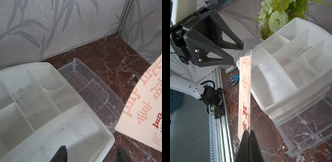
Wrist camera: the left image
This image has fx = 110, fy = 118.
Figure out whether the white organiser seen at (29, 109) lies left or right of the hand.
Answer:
left
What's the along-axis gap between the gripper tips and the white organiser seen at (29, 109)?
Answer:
133mm
